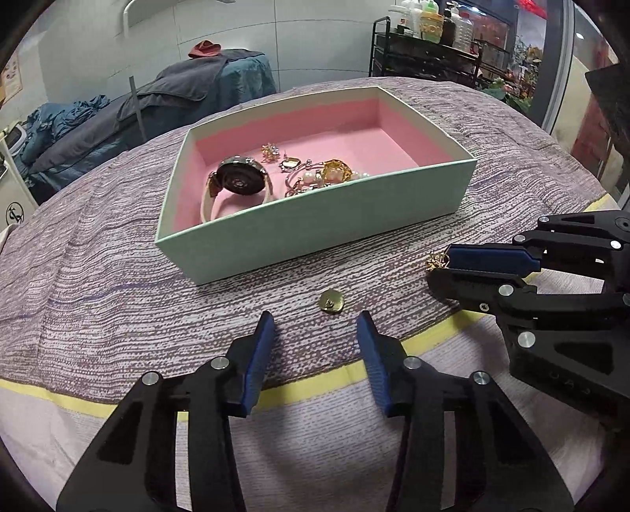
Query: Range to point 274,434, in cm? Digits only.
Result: 9.1
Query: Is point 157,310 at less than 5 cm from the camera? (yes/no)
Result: No.
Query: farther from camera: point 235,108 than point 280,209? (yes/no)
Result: Yes.
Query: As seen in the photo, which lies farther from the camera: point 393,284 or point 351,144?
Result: point 351,144
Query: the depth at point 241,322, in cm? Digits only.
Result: 12.9
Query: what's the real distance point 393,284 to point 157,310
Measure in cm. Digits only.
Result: 15.0
